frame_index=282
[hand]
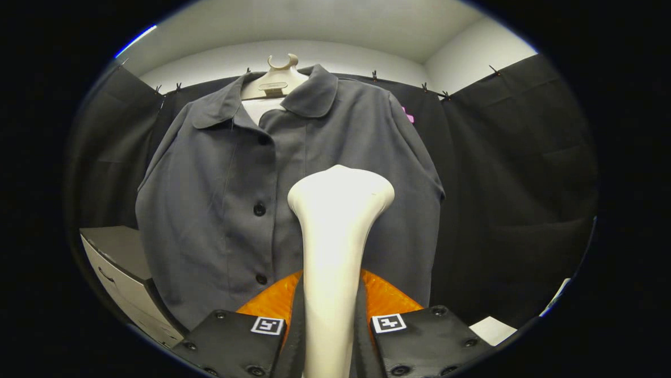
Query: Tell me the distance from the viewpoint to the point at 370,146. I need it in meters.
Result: 0.234
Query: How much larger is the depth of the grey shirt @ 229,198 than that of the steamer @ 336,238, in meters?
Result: 0.076
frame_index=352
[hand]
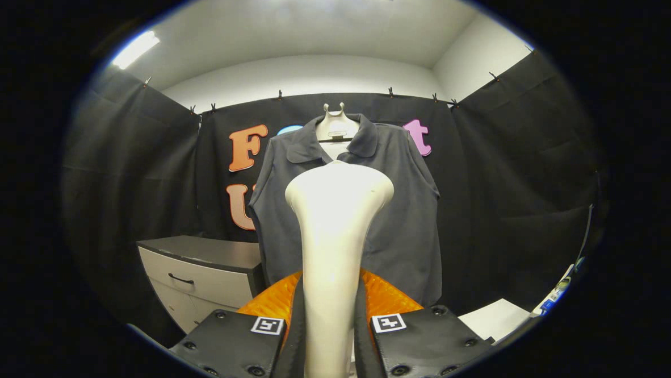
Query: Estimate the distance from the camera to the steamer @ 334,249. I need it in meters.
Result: 0.117
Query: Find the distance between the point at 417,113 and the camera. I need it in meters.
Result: 1.151
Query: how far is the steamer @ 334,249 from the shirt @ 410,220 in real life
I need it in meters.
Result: 0.334
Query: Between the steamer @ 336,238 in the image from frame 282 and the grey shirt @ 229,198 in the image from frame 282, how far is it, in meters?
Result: 0.153
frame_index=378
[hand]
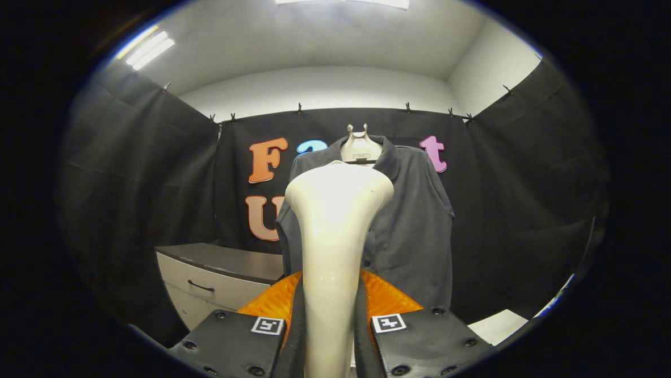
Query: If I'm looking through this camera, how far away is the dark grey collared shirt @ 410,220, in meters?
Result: 0.433
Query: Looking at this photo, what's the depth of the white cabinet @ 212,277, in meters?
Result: 0.401
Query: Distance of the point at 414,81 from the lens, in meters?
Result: 1.851
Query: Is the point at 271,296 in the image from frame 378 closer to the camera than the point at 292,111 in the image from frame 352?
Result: yes
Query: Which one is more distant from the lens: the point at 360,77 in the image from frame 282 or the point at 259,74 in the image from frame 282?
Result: point at 360,77 in the image from frame 282
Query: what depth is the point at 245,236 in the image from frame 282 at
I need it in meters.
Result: 0.189
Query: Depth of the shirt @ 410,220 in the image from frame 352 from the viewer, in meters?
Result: 0.399
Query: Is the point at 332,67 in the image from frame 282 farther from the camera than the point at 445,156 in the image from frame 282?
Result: yes
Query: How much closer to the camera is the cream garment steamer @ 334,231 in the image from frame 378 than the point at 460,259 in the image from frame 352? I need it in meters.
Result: 0.861
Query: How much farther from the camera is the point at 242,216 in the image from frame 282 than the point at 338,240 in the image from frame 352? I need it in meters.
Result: 0.074
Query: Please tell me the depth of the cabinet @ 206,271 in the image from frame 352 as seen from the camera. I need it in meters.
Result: 0.363
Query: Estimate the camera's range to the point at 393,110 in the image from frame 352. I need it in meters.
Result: 1.147
